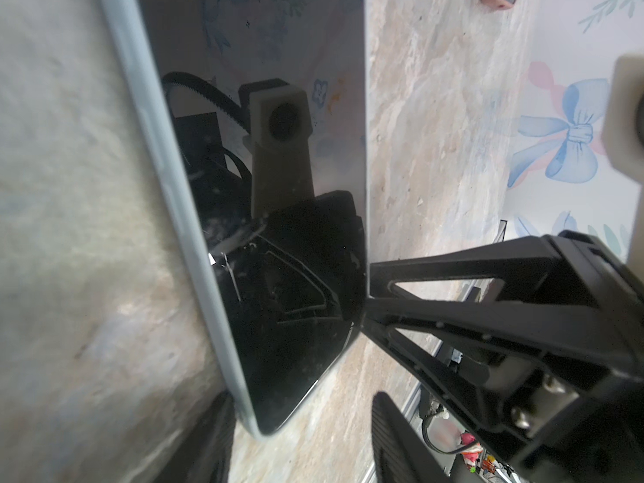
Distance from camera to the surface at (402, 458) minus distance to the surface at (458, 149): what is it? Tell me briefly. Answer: Just about -17.4cm.
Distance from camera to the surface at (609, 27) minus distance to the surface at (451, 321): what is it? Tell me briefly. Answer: Just about 31.1cm.
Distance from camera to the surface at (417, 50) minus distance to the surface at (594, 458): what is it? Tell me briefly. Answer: Just about 4.1cm.
